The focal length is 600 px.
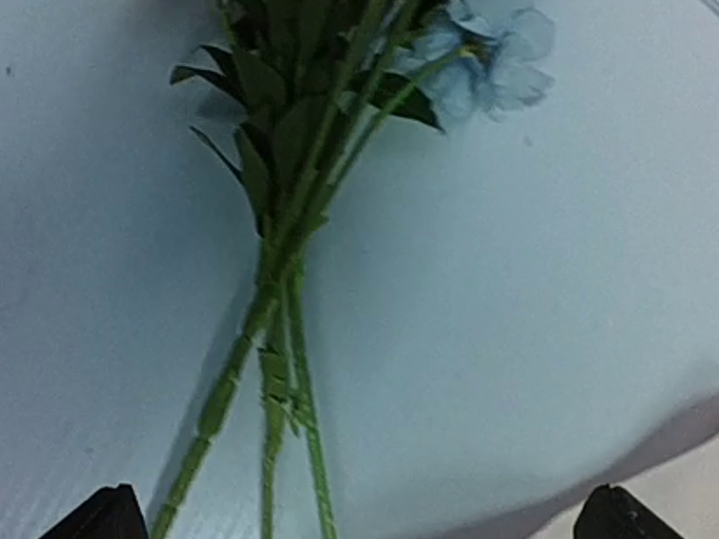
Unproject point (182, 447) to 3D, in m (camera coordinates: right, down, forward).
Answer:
(-0.066, 0.067, 0.211)

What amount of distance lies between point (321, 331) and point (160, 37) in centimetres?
13.8

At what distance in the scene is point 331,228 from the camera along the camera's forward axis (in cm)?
23.7

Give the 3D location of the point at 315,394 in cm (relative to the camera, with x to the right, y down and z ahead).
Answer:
(-1.7, 4.8, 22.7)

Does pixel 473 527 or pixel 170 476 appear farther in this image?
pixel 473 527

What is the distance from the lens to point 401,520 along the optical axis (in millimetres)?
229

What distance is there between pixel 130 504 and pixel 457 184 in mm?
196

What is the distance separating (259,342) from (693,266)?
0.229 metres

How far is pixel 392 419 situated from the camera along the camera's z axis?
0.234 meters

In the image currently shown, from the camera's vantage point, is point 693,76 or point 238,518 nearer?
point 238,518

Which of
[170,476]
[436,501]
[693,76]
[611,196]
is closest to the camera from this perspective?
[170,476]

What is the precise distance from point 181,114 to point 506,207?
0.145 metres

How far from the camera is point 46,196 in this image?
207mm

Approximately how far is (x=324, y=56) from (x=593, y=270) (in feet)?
0.518

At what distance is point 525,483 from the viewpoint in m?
0.246

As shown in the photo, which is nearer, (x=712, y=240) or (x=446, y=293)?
(x=446, y=293)

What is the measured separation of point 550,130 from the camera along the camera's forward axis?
0.271m

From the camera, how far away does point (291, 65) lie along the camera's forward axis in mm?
214

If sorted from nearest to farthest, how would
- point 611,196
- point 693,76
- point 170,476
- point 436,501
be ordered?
point 170,476, point 436,501, point 611,196, point 693,76

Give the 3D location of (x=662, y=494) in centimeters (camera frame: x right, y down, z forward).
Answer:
(15.3, 11.8, 26.4)

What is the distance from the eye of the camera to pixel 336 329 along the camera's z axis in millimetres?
232

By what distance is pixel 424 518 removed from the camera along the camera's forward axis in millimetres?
232

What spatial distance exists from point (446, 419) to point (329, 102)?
5.31 inches
